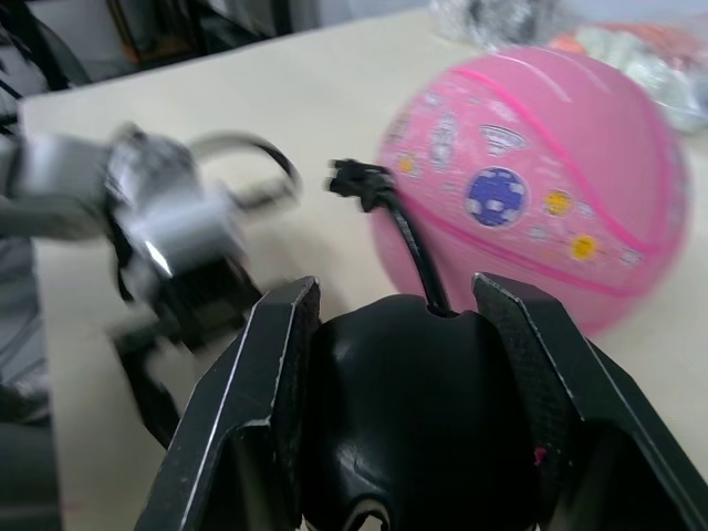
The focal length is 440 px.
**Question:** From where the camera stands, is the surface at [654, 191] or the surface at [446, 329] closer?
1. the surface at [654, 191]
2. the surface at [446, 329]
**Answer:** 2

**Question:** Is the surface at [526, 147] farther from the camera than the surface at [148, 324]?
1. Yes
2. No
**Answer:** 2

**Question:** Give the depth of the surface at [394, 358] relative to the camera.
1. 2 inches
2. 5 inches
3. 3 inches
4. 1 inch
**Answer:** 3

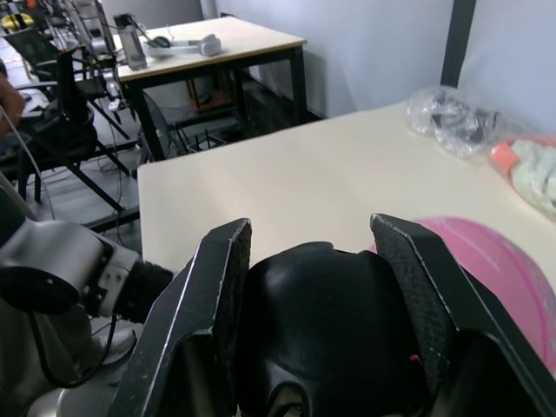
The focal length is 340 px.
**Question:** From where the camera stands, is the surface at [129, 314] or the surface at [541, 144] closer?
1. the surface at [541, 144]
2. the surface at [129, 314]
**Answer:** 2

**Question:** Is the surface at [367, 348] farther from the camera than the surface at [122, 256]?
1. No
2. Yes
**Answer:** 1

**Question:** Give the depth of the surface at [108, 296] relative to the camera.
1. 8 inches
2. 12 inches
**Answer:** 2

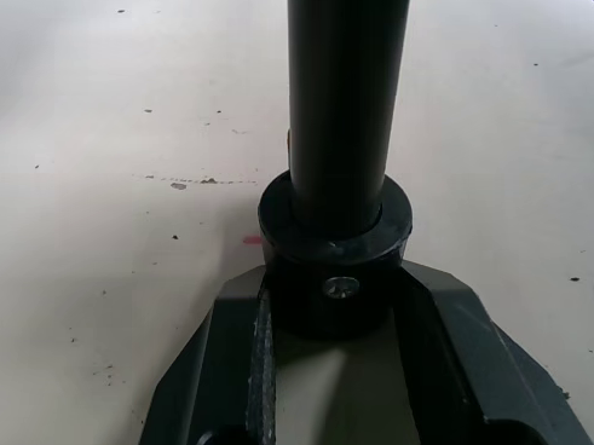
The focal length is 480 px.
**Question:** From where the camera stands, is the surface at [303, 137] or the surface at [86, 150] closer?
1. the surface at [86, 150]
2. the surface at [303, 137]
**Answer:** 2

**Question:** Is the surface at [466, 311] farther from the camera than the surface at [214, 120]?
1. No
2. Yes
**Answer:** 1

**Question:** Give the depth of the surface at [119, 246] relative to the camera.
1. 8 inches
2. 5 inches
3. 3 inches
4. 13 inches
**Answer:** 2

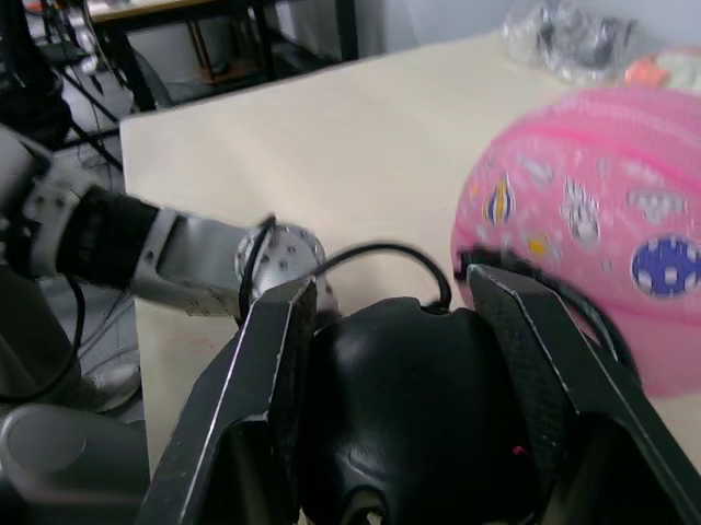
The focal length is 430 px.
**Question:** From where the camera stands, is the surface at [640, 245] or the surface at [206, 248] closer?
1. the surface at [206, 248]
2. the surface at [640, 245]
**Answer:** 2

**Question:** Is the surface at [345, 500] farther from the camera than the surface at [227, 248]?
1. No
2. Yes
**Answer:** 1

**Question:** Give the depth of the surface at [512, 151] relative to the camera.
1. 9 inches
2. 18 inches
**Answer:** 1

